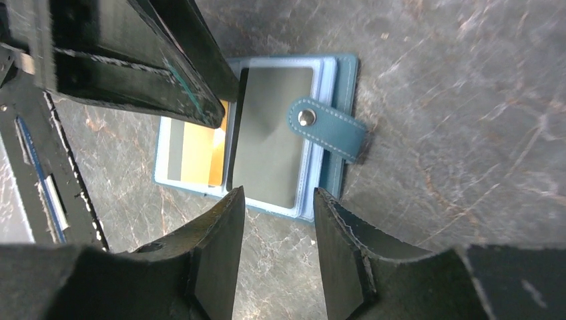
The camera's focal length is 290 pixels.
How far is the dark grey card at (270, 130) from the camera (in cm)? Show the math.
Physical size ≈ 8.4 cm
Endpoints: (261, 200), (280, 68)
Size in pixels = √((280 − 261)² + (200 − 68)²) = 133 px
Depth = focal length × physical size / size in pixels = 290 × 8.4 / 133 = 18.3 cm
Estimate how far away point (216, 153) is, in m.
0.205
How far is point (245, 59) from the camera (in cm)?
19.7
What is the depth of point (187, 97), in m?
0.151
